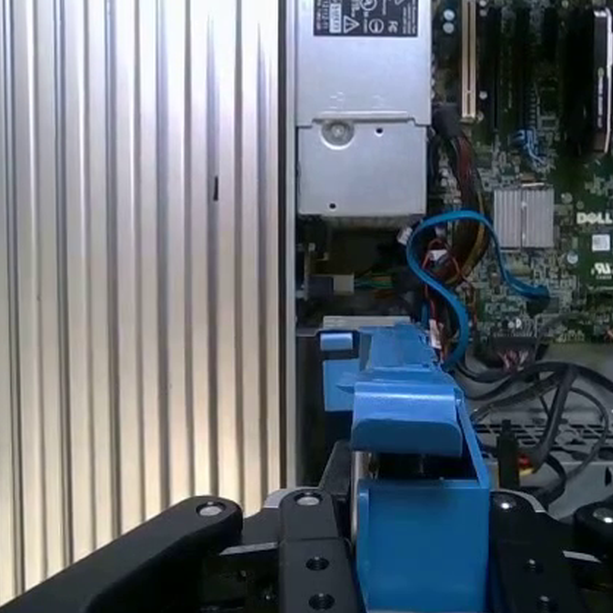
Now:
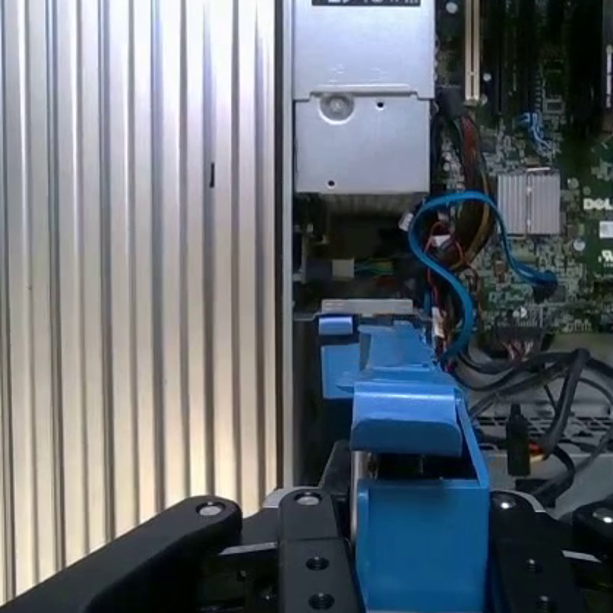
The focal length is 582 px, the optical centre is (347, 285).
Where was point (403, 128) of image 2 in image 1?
[400, 152]
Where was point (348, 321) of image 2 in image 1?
[349, 337]
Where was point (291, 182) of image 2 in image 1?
[294, 202]
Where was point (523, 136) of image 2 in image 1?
[517, 153]
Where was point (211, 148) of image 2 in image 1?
[215, 163]
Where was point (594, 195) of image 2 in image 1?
[587, 209]
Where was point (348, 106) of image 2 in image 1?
[349, 132]
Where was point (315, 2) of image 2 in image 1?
[317, 32]
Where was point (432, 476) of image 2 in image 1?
on the gripper
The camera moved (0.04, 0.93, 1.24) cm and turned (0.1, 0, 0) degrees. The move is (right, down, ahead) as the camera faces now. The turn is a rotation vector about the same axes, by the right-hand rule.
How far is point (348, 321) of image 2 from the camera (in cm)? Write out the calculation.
In image 1: (349, 337)
Lens distortion: small
Without the rotation = (349, 337) rotated by (-0.1, 0, 0) degrees = (349, 338)
Shift in y = 338 - 321 = 17 px
Pixels from centre = 338 - 285 = 53 px
Depth = (focal length × move down - pixels from centre × move ahead) / shift = (582 × 0.93 - 53 × 1.24) / 17 = (541.26 - 65.72) / 17 = 475.54 / 17 = 28.0 cm
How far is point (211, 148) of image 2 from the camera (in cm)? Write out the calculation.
In image 1: (215, 163)
Lens distortion: small
Without the rotation = (215, 163) rotated by (-0.1, 0, 0) degrees = (215, 164)
Shift in y = 164 - 148 = 16 px
Pixels from centre = 164 - 285 = -121 px
Depth = (focal length × move down - pixels from centre × move ahead) / shift = (582 × 0.93 - (-121) × 1.24) / 16 = (541.26 - (-150.04)) / 16 = 691.3 / 16 = 43.2 cm
